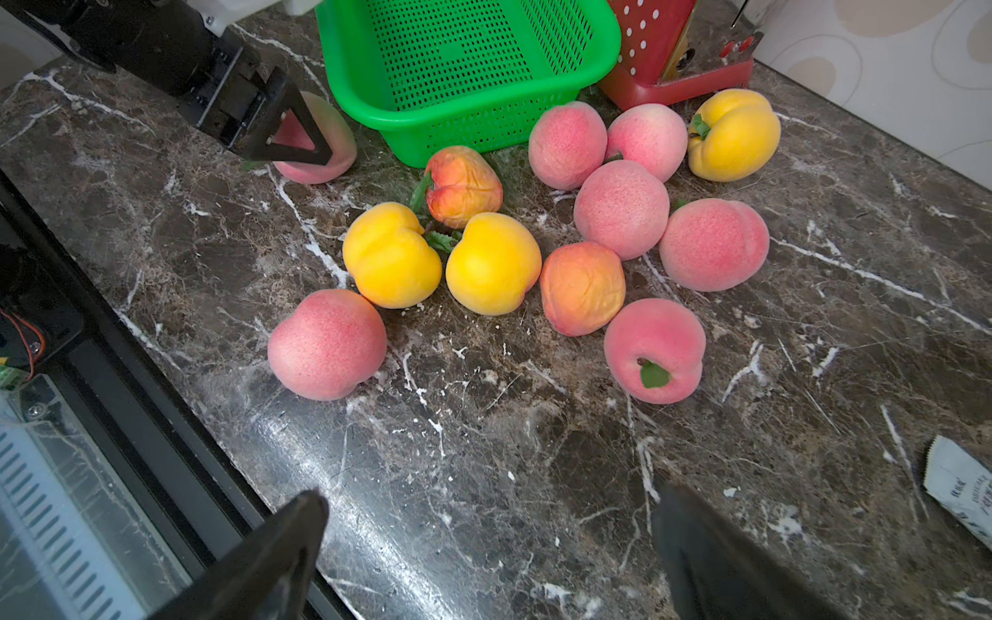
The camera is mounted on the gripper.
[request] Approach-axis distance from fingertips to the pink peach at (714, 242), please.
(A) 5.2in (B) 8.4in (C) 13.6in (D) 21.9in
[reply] B
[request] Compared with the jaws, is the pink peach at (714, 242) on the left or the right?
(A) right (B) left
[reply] A
